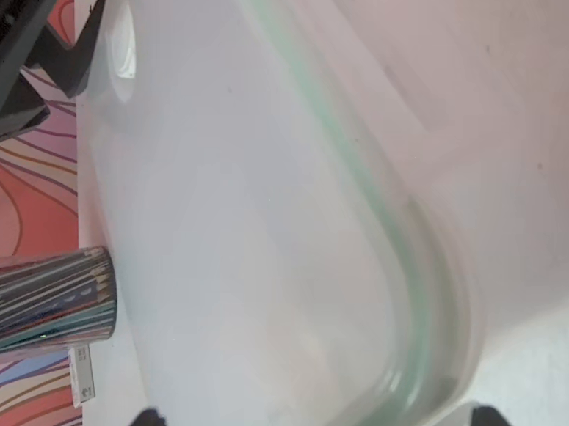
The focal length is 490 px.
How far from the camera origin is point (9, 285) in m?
0.438

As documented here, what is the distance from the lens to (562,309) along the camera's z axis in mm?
132

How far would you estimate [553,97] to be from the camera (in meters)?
0.126

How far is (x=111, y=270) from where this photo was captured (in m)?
0.485

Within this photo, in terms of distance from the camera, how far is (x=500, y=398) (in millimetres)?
151

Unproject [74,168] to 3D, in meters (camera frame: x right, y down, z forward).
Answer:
(-0.263, -0.056, 0.637)

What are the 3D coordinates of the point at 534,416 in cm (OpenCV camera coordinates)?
(7.1, 5.3, 14.3)

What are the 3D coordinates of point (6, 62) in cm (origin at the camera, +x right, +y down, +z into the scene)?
(-9.3, -4.8, 16.8)

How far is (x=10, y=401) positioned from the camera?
61.3cm

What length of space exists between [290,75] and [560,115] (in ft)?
0.254

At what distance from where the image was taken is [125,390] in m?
0.461

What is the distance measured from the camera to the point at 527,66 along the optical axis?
0.131 m

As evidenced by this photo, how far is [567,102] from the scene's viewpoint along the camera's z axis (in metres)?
0.124
